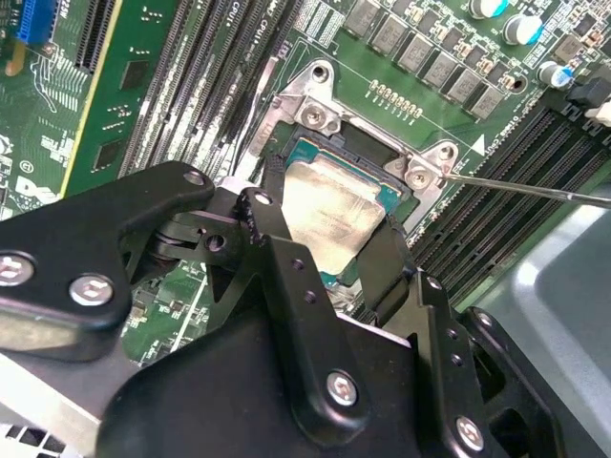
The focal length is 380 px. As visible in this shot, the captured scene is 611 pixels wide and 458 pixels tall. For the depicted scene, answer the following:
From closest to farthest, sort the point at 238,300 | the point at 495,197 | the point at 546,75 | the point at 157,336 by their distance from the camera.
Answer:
the point at 238,300
the point at 546,75
the point at 495,197
the point at 157,336

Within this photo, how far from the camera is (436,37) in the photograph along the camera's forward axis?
12.3cm

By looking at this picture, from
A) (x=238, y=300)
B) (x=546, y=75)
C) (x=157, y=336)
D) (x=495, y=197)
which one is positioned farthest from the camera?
(x=157, y=336)

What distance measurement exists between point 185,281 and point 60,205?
0.359 feet

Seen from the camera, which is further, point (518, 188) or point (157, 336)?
point (157, 336)

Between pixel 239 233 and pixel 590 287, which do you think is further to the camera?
pixel 590 287

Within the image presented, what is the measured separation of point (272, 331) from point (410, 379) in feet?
0.107

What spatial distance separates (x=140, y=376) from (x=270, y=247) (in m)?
0.039

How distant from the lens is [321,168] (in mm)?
137

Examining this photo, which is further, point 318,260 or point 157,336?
point 157,336

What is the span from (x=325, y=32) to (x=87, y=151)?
0.276 feet

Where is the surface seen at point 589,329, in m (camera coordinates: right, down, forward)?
(0.102, 0.037, 0.133)

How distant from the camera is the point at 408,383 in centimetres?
8.0

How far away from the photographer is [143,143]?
0.140 metres

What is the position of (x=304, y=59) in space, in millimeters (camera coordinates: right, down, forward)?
(0, -57, 127)

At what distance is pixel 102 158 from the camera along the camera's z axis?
0.126m

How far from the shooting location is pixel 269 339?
2.85 inches

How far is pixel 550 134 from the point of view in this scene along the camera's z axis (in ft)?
0.450

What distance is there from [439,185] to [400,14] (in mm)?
62

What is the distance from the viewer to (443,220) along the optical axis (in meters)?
0.158

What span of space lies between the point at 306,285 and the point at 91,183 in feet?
0.307

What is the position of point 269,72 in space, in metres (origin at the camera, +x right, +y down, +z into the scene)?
(-0.012, -0.053, 0.129)

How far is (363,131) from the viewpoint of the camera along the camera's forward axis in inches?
5.44
